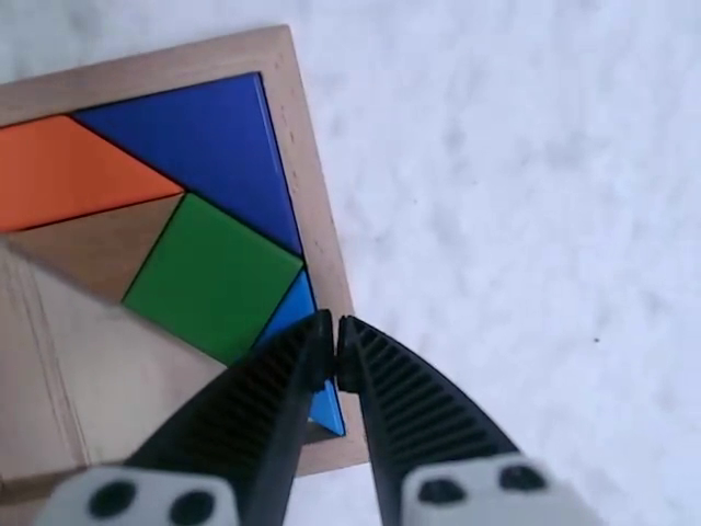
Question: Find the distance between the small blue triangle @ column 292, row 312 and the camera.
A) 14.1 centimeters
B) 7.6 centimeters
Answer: A

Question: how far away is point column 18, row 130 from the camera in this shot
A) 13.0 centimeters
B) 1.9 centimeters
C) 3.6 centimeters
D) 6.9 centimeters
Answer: A

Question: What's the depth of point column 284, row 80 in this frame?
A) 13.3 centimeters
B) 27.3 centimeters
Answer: A

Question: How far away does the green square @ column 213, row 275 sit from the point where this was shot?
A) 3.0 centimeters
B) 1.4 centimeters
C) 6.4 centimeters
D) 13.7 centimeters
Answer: D

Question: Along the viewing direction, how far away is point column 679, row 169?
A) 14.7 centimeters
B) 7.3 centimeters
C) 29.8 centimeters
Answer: A

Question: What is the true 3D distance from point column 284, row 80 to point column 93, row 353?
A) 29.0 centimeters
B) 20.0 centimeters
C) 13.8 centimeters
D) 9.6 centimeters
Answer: D

